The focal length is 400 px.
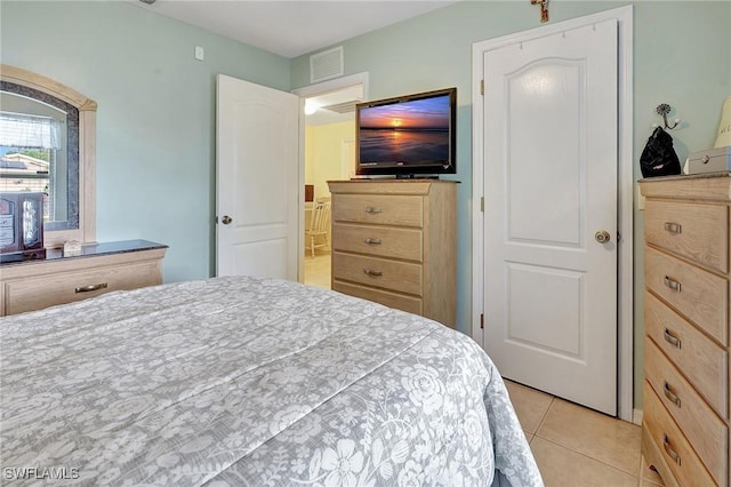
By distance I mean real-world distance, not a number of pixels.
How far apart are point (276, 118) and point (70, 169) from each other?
159cm

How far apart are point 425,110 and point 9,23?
8.03 ft

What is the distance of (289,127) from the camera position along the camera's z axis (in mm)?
3600

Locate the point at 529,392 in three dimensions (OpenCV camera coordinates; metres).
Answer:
(1.00, 0.91, 2.42)

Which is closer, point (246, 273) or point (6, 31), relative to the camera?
point (6, 31)

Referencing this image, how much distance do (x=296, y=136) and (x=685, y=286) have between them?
3119 mm

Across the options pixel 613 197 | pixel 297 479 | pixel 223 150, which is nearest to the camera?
pixel 297 479

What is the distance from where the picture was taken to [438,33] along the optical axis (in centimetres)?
275

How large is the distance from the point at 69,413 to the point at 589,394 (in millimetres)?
2409

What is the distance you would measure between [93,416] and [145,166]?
8.37ft

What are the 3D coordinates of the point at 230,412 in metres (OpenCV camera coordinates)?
(-0.24, 0.30, 0.71)

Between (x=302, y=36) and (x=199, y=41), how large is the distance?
796mm

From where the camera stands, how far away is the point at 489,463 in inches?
39.6

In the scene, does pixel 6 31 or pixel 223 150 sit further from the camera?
pixel 223 150

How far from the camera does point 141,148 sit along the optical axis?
2.81 m

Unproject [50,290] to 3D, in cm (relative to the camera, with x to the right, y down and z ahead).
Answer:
(-168, 25, 213)

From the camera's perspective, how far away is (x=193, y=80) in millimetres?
3064

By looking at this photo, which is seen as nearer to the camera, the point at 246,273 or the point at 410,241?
the point at 410,241

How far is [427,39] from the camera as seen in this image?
9.20ft

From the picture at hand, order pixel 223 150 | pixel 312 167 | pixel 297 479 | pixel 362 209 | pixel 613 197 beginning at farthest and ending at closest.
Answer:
pixel 312 167 > pixel 223 150 > pixel 362 209 > pixel 613 197 > pixel 297 479

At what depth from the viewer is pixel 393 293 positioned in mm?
2506

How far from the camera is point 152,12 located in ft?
9.28

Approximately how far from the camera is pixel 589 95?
7.02ft
